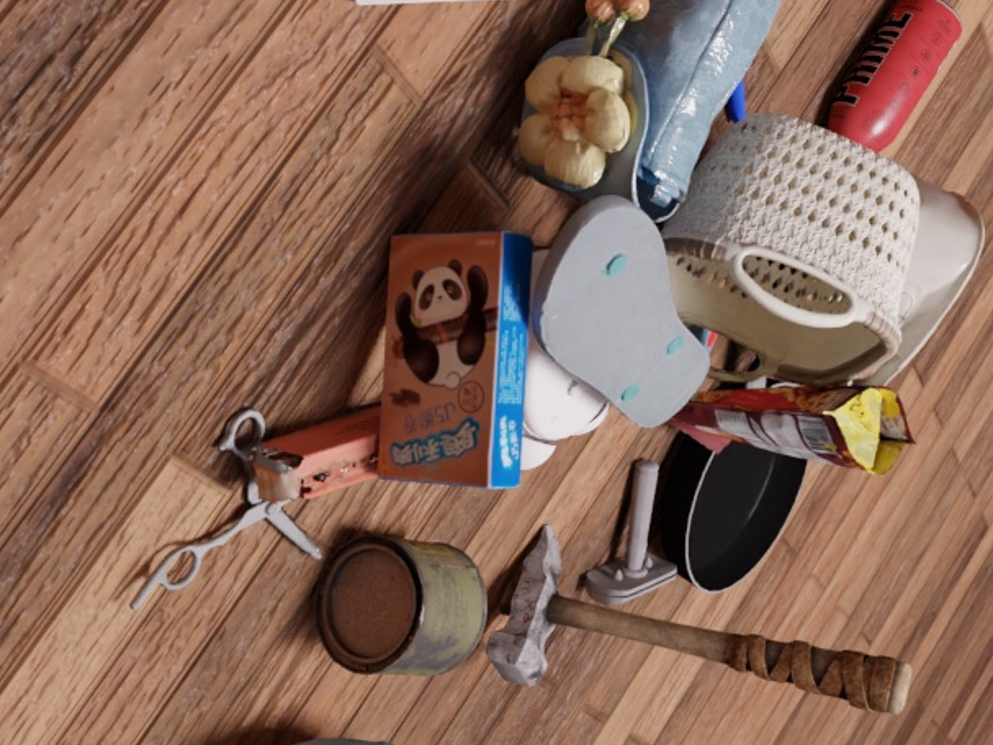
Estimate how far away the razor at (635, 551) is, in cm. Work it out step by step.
Edge pixels: (659, 463), (596, 602)
True size across the line of sight ~ 12.9 cm
Apparent size = sqrt((659 - 596)**2 + (602 - 463)**2) = 153 px
Focal length ~ 1500 px
Depth = focal length * true size / apparent size = 1500 * 12.9 / 153 = 126.5 cm
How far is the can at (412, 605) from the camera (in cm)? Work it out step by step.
Edge pixels: (314, 602), (488, 602)
True size across the line of sight ~ 11.5 cm
Apparent size = 488 - 314 = 174 px
Depth = focal length * true size / apparent size = 1500 * 11.5 / 174 = 99.1 cm
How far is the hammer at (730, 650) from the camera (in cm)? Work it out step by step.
Edge pixels: (518, 569), (899, 712)
True size across the line of sight ~ 30.2 cm
Apparent size = sqrt((899 - 518)**2 + (712 - 569)**2) = 407 px
Depth = focal length * true size / apparent size = 1500 * 30.2 / 407 = 111.3 cm
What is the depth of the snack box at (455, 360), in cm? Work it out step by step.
Edge pixels: (468, 232), (455, 485)
True size across the line of sight ~ 15.3 cm
Apparent size = sqrt((468 - 455)**2 + (485 - 232)**2) = 253 px
Depth = focal length * true size / apparent size = 1500 * 15.3 / 253 = 90.7 cm
